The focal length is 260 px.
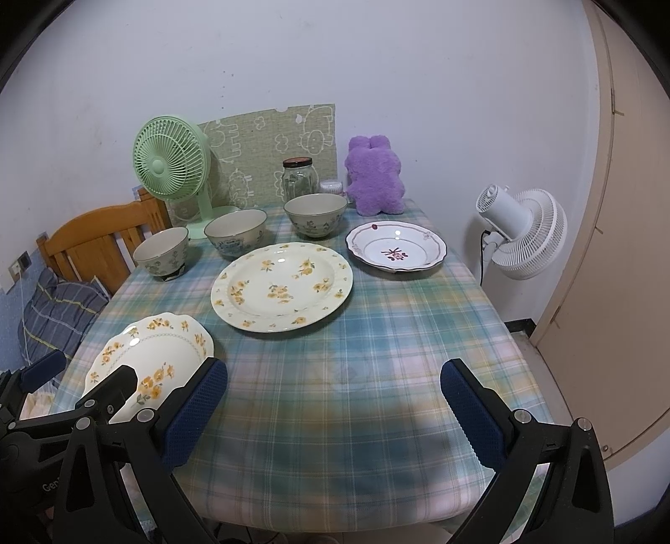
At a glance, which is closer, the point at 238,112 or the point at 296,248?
the point at 296,248

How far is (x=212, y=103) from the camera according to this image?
1.680 ft

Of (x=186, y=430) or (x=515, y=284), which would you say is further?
(x=515, y=284)

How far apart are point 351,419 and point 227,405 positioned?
0.432 ft

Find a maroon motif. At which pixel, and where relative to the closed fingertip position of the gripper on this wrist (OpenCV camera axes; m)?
(396, 251), offset (0.113, -0.100, 0.326)

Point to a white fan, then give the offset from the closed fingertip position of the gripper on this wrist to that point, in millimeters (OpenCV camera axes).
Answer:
(521, 234), offset (510, -177, 423)

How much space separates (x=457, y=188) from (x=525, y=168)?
11.62 inches

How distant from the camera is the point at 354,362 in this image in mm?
283

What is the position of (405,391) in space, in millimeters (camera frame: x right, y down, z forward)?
(76, 109, 247)

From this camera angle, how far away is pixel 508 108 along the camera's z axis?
508mm

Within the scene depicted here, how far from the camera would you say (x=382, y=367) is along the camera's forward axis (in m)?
0.275

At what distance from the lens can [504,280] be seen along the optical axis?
3.031 feet

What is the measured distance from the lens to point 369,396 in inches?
9.71

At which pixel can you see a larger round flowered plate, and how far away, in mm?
(283, 287), 389 mm

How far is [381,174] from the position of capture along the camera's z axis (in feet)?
1.838

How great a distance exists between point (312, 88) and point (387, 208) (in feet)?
1.233

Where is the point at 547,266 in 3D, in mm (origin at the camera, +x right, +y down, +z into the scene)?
(552, -53, 495)

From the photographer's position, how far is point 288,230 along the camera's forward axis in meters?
0.559

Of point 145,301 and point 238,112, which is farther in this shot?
point 238,112

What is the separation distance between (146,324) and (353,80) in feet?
2.285
